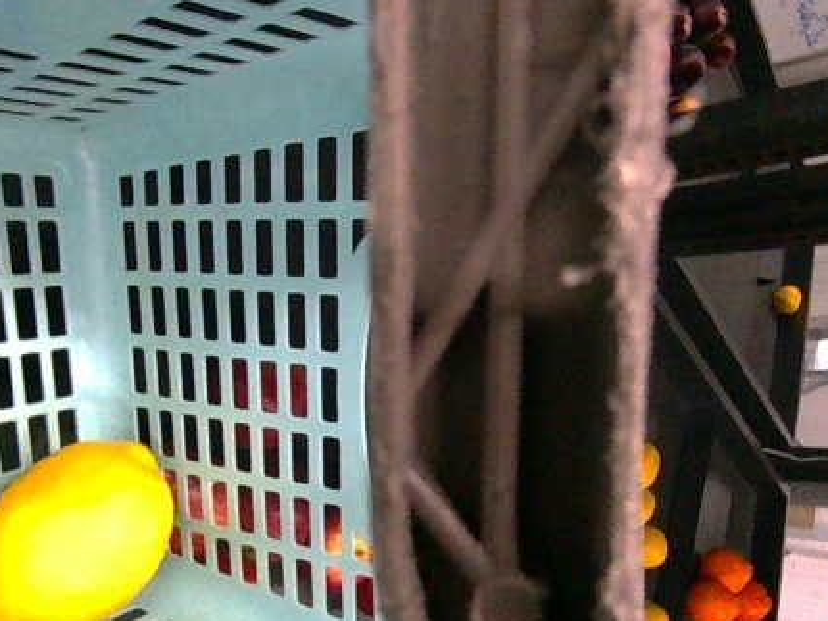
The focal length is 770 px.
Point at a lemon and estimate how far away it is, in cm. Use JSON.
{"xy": [70, 539], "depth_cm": 29.3}
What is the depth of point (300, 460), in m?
0.286
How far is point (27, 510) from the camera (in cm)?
28.9
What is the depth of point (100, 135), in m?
0.292
